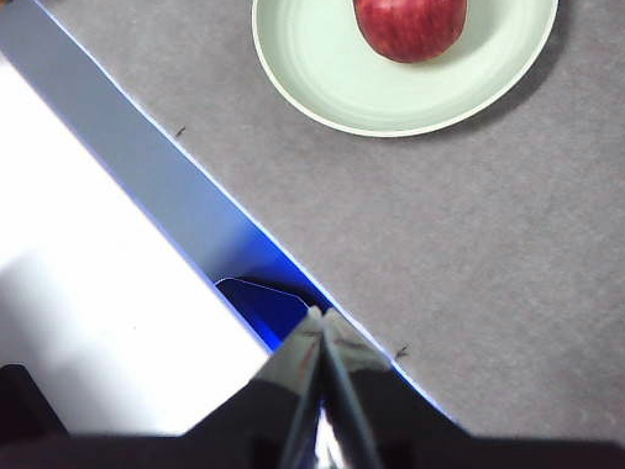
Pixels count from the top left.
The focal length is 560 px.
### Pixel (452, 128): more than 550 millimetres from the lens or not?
Nope.

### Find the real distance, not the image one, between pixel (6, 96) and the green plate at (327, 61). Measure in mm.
About 263 millimetres.

